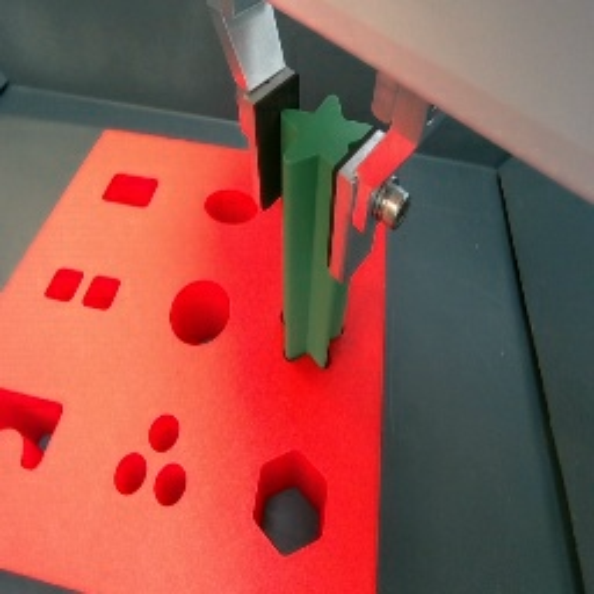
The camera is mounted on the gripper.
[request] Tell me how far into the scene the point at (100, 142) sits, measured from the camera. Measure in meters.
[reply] 0.287 meters.
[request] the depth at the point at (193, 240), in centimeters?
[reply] 24.3 centimeters.
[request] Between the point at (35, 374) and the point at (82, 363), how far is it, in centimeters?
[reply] 2.4 centimeters.
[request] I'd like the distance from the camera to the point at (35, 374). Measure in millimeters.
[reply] 195 millimeters.
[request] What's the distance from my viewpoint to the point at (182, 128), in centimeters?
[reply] 38.2 centimeters.
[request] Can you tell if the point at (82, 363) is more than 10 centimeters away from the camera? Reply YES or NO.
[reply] YES.
